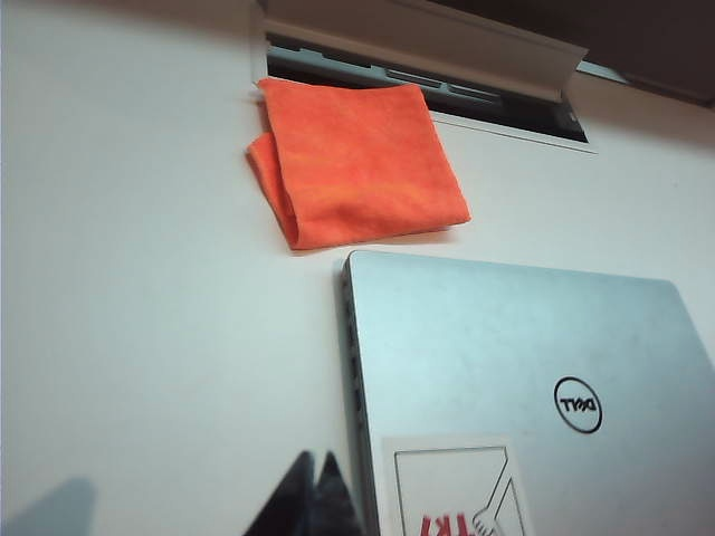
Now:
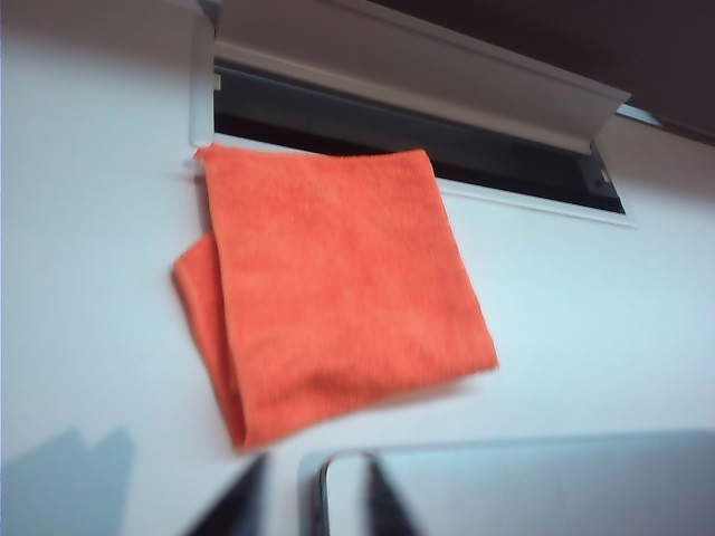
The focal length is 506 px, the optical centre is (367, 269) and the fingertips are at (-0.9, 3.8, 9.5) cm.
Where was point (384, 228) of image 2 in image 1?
[388, 135]
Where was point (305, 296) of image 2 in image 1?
[333, 169]
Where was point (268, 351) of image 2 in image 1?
[310, 193]
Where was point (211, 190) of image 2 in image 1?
[268, 105]
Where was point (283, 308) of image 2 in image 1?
[319, 174]
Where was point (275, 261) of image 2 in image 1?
[312, 148]
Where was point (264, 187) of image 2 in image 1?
[303, 105]
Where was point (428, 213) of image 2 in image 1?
[420, 126]
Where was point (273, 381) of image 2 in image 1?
[314, 206]
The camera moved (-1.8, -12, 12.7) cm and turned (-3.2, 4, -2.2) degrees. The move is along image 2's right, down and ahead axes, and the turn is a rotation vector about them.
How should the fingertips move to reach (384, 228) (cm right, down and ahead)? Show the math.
Same point in image 1: (388, 135)
Lens distortion: small
Corrected for the turn = (388, 135) rotated by (3.2, -4, 2.2) degrees = (358, 105)
Shift in y = 105 - 228 = -123 px
Pixels from centre = 105 - 269 = -164 px
Depth = (focal length * move down - pixels from centre * move ahead) / shift = (506 * (-12) - (-164) * 12.7) / (-123) = (-6072 - (-2082.8)) / (-123) = -3989.2 / (-123) = 32.4 cm
Right of the camera = (x - centre x) * depth / focal length = (384 - 367) * 32.4 / 506 = 1.1 cm
Down from the camera = (y - centre y) * depth / focal length = (228 - 269) * 32.4 / 506 = -2.6 cm
Offset = (right, down, depth) - fingertips = (1.1, -2.6, 32.4) - (-0.9, 3.8, 9.5) = (2.0, -6.4, 22.9) cm
Is that point where the fingertips would close? no
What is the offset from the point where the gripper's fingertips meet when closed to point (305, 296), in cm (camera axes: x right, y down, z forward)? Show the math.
Same point in image 1: (333, 169)
Lens distortion: small
Corrected for the turn = (333, 169) rotated by (3.2, -4, 2.2) degrees = (301, 137)
Shift in y = 137 - 296 = -159 px
Pixels from centre = 137 - 269 = -132 px
Depth = (focal length * move down - pixels from centre * move ahead) / shift = (506 * (-12) - (-132) * 12.7) / (-159) = (-6072 - (-1676.4)) / (-159) = -4395.6 / (-159) = 27.6 cm
Right of the camera = (x - centre x) * depth / focal length = (305 - 367) * 27.6 / 506 = -3.4 cm
Down from the camera = (y - centre y) * depth / focal length = (296 - 269) * 27.6 / 506 = 1.5 cm
Offset = (right, down, depth) - fingertips = (-3.4, 1.5, 27.6) - (-0.9, 3.8, 9.5) = (-2.5, -2.3, 18.1) cm
Is that point where the fingertips would close? no
